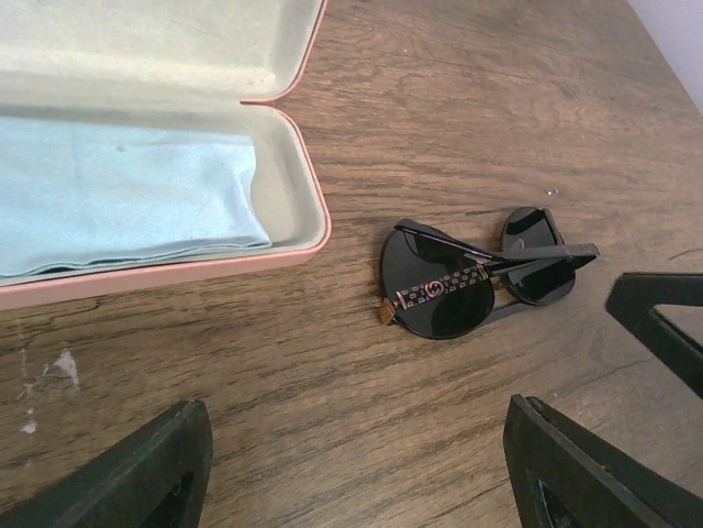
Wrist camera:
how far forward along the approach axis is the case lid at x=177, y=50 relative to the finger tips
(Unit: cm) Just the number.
10.3
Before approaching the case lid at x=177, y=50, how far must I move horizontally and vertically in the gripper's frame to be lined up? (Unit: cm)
6.6 left / 7.8 up
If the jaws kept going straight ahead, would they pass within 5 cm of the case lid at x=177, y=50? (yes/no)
No.
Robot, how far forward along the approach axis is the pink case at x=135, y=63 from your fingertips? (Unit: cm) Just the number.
9.8
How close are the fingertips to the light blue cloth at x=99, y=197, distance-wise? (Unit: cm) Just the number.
11.2
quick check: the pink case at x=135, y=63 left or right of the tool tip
left
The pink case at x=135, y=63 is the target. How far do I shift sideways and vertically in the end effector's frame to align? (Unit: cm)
8.0 left / 7.4 up
